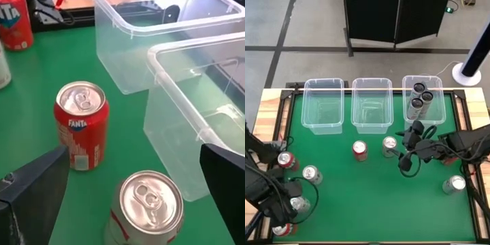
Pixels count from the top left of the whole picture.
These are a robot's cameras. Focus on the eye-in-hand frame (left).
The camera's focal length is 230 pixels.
Question: What width must the gripper clear to close on the red can located at (80,123)? No need to be exact.
Answer: roughly 6 cm

Question: If I'm looking through this camera, how far away is the red can located at (80,123)? No need to be exact.
Answer: roughly 25 cm

Question: Tell me how far into the scene the silver can located at (152,202) sits, measured from the camera. No need to be exact.
Answer: roughly 19 cm

